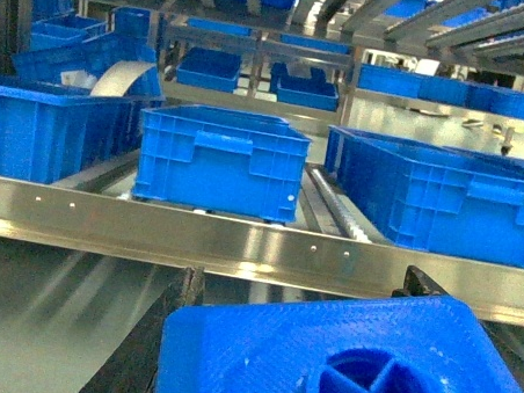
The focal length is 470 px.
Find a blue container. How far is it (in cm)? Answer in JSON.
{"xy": [218, 159], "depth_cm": 83.8}
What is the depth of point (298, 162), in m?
0.84
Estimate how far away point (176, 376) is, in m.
0.07
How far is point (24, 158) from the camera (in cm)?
77.2
